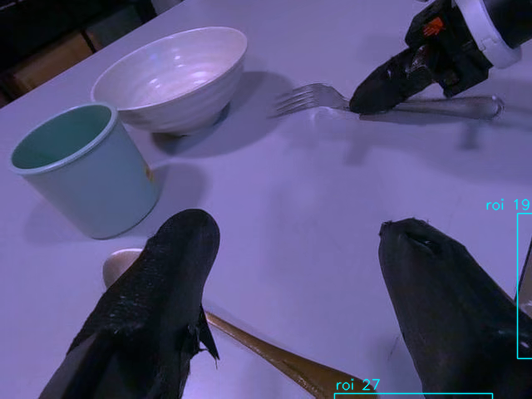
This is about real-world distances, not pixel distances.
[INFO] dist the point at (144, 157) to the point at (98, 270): 12.8 centimetres
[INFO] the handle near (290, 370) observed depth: 17.3 centimetres
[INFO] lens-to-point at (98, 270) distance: 25.4 centimetres
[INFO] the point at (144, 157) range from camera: 33.8 centimetres
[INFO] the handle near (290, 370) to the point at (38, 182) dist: 19.3 centimetres
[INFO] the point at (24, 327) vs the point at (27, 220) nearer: the point at (24, 327)
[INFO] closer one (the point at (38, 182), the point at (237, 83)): the point at (38, 182)
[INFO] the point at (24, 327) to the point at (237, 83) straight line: 25.7 centimetres
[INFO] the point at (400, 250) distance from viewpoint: 8.8 centimetres
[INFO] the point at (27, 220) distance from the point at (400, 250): 34.6 centimetres
